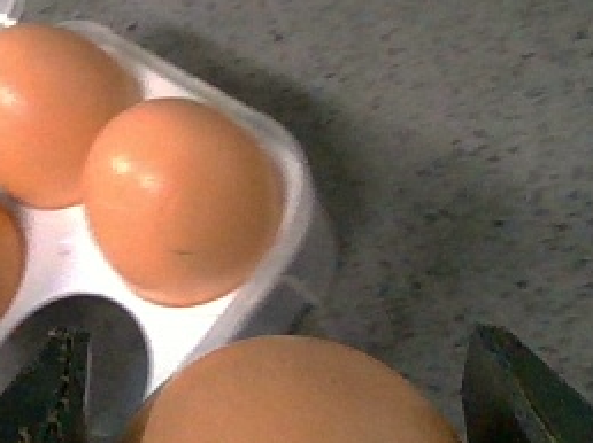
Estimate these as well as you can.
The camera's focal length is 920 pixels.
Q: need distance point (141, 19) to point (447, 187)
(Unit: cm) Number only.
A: 11.7
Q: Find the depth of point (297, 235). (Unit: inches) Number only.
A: 7.8
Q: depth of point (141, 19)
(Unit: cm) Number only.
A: 28.4
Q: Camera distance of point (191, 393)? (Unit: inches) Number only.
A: 3.4
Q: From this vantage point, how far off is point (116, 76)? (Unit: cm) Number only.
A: 21.5
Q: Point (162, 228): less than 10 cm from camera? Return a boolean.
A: False
